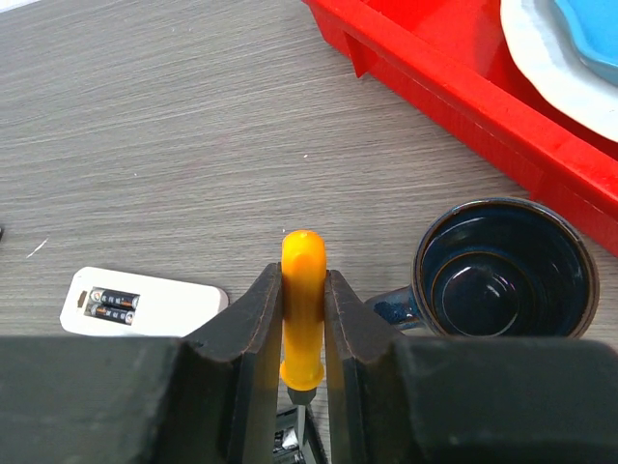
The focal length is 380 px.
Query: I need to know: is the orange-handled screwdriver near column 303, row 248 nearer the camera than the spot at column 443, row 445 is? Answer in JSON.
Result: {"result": false}
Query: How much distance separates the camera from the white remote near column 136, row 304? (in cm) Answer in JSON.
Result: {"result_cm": 25.8}
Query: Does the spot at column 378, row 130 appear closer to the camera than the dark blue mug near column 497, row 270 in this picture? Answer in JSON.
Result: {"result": false}
